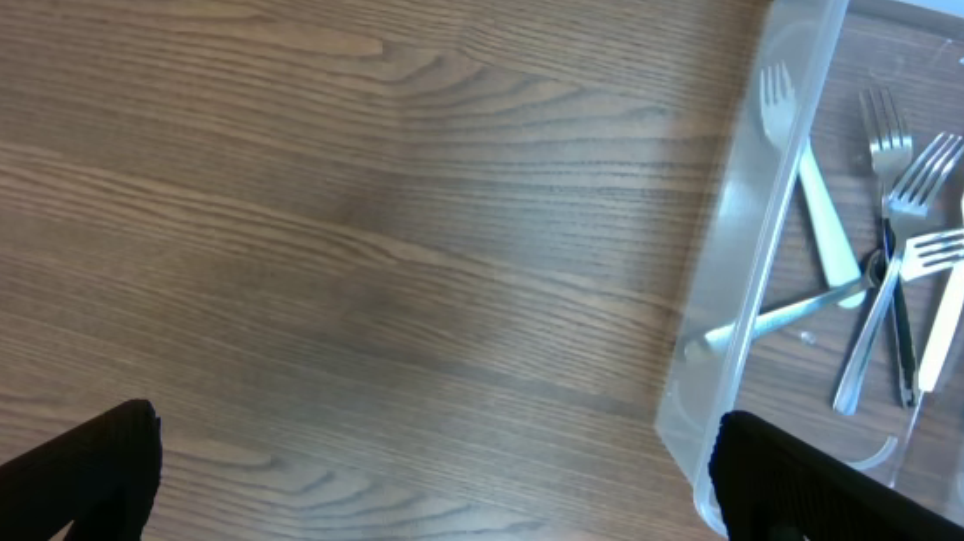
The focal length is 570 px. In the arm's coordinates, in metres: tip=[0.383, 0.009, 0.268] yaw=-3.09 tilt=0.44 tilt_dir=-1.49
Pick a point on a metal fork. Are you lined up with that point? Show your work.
Metal fork: pixel (921, 182)
Going straight down, the gripper lands at: (444, 271)
Error right in the image ≈ 0.306 m
Error up in the image ≈ 0.060 m
Image right, in the arm's axes = (cos(yaw), sin(yaw)) = (cos(-3.09), sin(-3.09)) = (-0.999, -0.052)
Image up, in the arm's axes = (-sin(yaw), cos(yaw)) = (0.052, -0.999)
Move = error right × image right + error up × image up = 0.306 × (-0.999, -0.052) + 0.060 × (0.052, -0.999) = (-0.303, -0.076) m
Target = tip + move = (0.383, 0.009) + (-0.303, -0.076) = (0.080, -0.067) m
Length of the move = √((-0.303)² + (-0.076)²) = 0.312 m
Lined up (within 0.02 m)? 0.312 ≥ 0.02, so no
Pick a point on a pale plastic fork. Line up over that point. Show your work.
Pale plastic fork: pixel (778, 95)
Going straight down, the gripper lands at: (444, 271)
Error right in the image ≈ 0.181 m
Error up in the image ≈ 0.103 m
Image right, in the arm's axes = (cos(yaw), sin(yaw)) = (cos(-3.09), sin(-3.09)) = (-0.999, -0.052)
Image up, in the arm's axes = (-sin(yaw), cos(yaw)) = (0.052, -0.999)
Move = error right × image right + error up × image up = 0.181 × (-0.999, -0.052) + 0.103 × (0.052, -0.999) = (-0.175, -0.112) m
Target = tip + move = (0.383, 0.009) + (-0.175, -0.112) = (0.208, -0.103) m
Length of the move = √((-0.175)² + (-0.112)²) = 0.208 m
Lined up already (within 0.02 m)? 0.208 ≥ 0.02, so no
